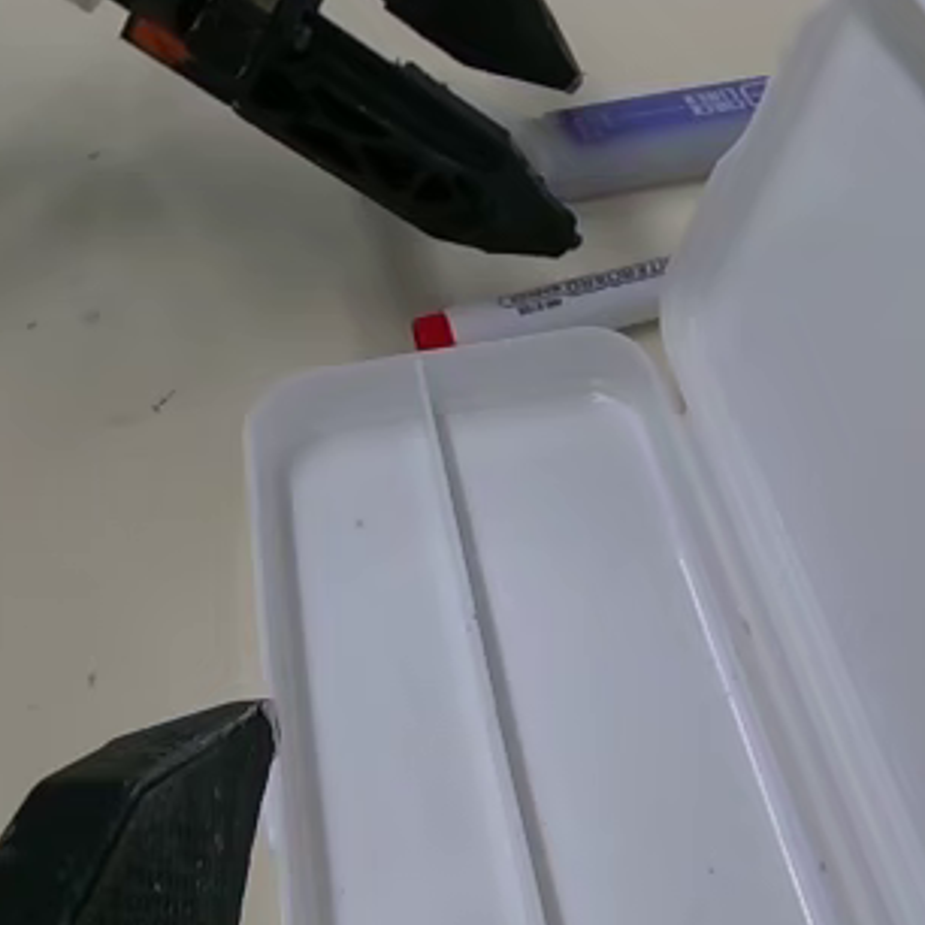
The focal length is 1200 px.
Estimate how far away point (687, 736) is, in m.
0.214
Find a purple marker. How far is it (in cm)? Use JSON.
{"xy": [615, 146], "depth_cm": 30.3}
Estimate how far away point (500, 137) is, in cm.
25.6
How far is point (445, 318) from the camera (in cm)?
27.3
